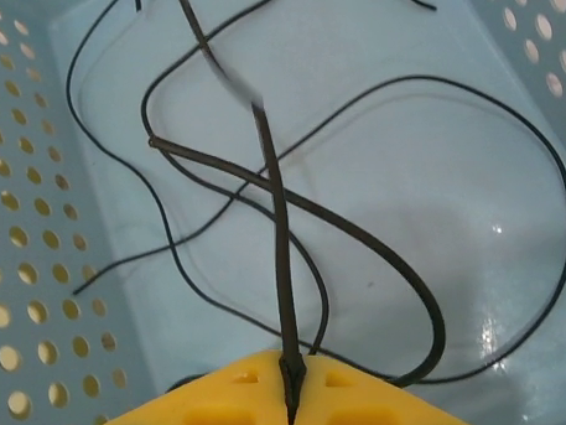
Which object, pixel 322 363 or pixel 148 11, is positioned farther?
pixel 148 11

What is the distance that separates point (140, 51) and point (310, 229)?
0.126m

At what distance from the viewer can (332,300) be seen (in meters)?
0.195

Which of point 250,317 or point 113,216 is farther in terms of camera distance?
point 113,216

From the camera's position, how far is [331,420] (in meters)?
0.071

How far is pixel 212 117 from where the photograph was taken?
22.4 centimetres

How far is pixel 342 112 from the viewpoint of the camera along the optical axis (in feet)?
0.675

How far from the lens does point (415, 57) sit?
0.657 ft

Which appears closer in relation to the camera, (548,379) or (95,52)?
(548,379)

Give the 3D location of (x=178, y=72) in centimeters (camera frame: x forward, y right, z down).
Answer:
(23.2, -5.0, -6.7)

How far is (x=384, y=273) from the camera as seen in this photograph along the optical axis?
0.625 ft

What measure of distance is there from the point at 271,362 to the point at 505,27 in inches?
6.22

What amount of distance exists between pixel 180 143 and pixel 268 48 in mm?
59

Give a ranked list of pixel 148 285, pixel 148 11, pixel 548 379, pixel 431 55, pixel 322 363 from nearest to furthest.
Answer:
pixel 322 363, pixel 548 379, pixel 431 55, pixel 148 285, pixel 148 11

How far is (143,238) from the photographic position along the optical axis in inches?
8.82

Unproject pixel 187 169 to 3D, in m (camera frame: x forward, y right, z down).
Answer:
(0.223, -0.043, -0.020)

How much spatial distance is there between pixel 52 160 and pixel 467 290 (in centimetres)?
18.3

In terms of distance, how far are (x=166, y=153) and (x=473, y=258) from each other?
0.452ft

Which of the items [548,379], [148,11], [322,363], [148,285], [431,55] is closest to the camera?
[322,363]

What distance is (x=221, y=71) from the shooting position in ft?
0.741

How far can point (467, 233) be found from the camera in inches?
7.24

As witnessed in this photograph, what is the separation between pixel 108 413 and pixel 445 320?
5.06 inches

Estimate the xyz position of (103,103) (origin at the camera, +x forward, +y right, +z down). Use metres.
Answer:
(0.243, -0.090, -0.055)
